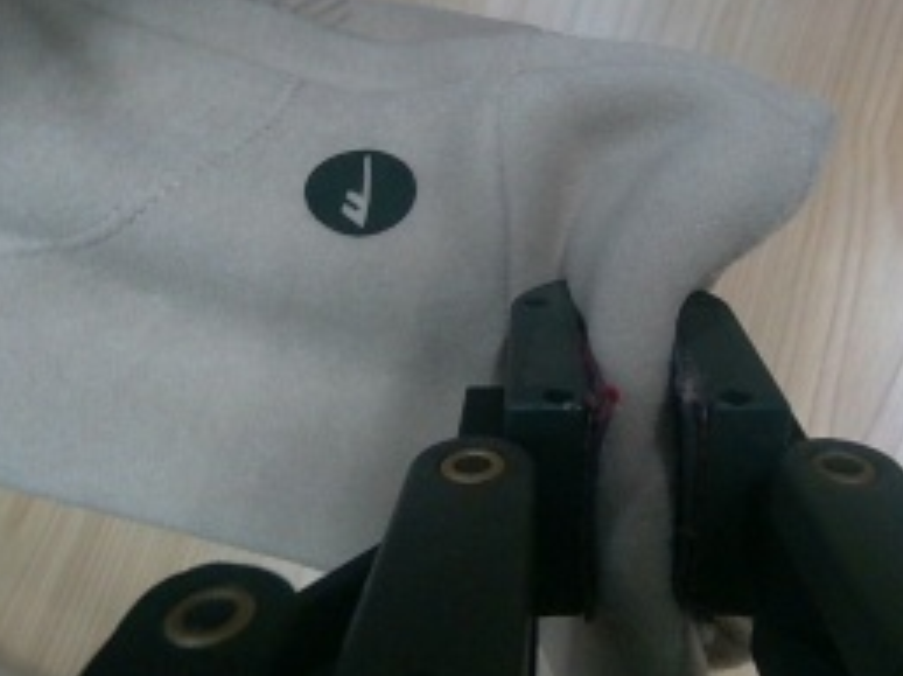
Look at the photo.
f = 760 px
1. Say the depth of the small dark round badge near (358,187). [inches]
Approximately 4.7 in
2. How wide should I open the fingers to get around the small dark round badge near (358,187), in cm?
Approximately 1.5 cm
